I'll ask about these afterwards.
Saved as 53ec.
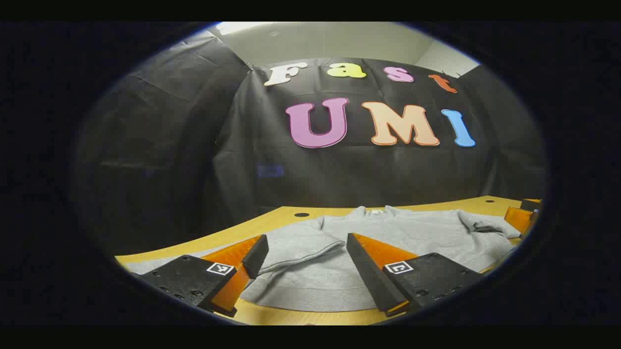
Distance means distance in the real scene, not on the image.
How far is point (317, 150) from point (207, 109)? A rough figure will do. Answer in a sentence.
The distance separating point (317, 150) and point (207, 109) is roughly 649 millimetres.

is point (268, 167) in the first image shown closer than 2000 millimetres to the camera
yes

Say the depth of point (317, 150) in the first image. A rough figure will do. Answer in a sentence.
The distance between the camera and point (317, 150) in the first image comes out to 784 millimetres.

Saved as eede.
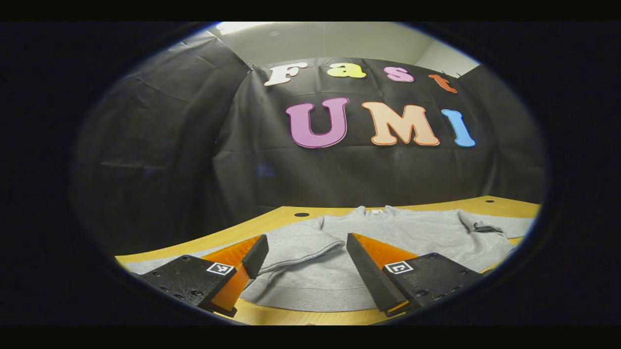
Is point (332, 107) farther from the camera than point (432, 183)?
yes

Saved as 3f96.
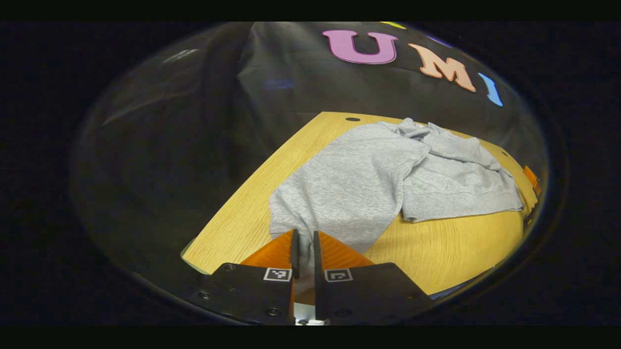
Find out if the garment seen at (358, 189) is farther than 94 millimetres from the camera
yes

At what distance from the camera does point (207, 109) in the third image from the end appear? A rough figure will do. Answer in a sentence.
Point (207, 109) in the third image from the end appears at a camera distance of 645 millimetres.

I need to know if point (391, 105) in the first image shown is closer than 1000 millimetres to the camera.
yes

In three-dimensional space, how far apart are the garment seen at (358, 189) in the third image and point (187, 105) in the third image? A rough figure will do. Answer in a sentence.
Measured point to point, the garment seen at (358, 189) in the third image and point (187, 105) in the third image are 577 millimetres apart.

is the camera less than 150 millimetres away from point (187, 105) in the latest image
no

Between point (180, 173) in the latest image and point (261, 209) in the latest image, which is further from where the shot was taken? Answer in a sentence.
Comparing point (180, 173) in the latest image and point (261, 209) in the latest image, the more distant object is point (180, 173) in the latest image.

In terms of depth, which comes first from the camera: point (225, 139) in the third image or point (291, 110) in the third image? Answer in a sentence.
Of point (225, 139) in the third image and point (291, 110) in the third image, the camera is closer to point (225, 139) in the third image.

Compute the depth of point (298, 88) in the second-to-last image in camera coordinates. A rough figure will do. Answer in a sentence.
Point (298, 88) in the second-to-last image sits 797 millimetres from the camera.

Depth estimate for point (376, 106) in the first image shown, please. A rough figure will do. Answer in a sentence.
The camera sees point (376, 106) in the first image shown at a depth of 699 millimetres.

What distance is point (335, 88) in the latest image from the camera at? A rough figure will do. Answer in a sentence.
Point (335, 88) in the latest image has a depth from the camera of 647 millimetres.

